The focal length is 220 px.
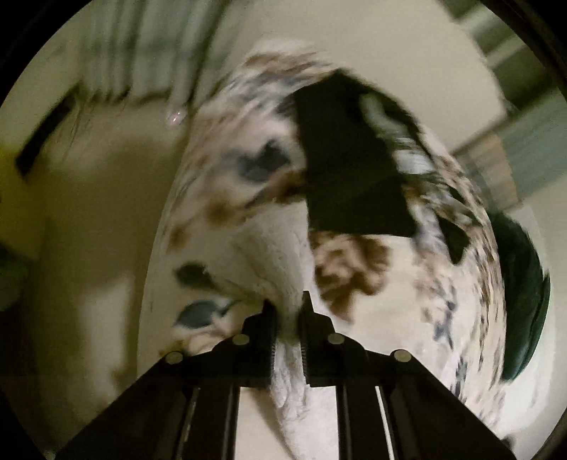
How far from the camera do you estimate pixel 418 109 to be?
67.0 cm

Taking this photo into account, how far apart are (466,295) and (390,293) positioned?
0.177 metres

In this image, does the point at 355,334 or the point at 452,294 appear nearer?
the point at 355,334

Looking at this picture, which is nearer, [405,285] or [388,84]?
[405,285]

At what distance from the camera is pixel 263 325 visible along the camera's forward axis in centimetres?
8.7

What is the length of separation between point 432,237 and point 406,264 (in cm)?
8.4

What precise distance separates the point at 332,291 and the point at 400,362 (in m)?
0.109

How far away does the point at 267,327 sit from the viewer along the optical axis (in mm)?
85

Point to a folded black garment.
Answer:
(347,170)

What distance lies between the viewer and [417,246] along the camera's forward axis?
22.1 centimetres

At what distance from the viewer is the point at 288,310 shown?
3.93 inches

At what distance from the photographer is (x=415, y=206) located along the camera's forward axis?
248 mm

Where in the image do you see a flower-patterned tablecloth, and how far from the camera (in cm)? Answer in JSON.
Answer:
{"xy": [354, 279], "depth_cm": 17.9}

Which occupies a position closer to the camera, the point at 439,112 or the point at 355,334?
the point at 355,334

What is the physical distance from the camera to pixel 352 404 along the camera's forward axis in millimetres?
45

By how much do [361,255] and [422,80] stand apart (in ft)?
2.805

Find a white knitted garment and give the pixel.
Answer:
(280, 255)

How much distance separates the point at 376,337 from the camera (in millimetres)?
163

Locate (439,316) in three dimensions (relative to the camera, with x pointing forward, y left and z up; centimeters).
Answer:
(18.5, -17.4, -8.6)

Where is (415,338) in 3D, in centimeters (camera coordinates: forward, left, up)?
(16.7, -12.9, -9.7)
